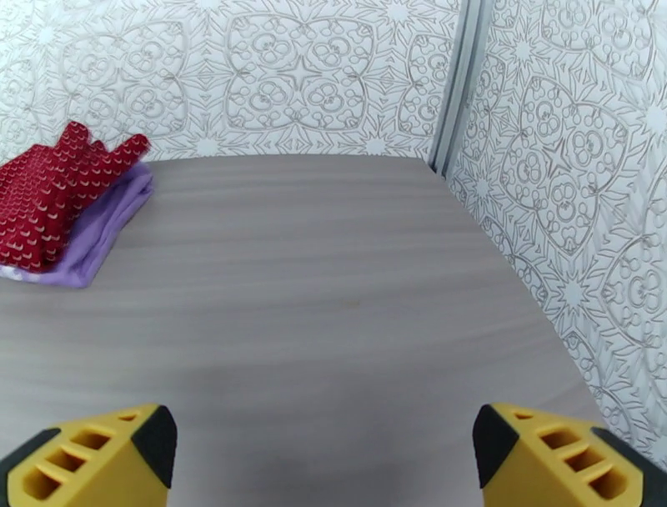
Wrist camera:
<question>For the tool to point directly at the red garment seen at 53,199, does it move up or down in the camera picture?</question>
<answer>Up.</answer>
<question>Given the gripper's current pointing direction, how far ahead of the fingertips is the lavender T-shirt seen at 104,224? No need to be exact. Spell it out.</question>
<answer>Two hundred millimetres.</answer>
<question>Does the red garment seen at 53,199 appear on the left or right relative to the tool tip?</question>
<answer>Left.</answer>
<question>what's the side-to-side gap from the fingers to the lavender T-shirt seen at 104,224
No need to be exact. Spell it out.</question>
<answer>Two hundred thirteen millimetres to the left.</answer>
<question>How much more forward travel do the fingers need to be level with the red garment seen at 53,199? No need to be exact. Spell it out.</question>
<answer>One hundred fifty millimetres.</answer>
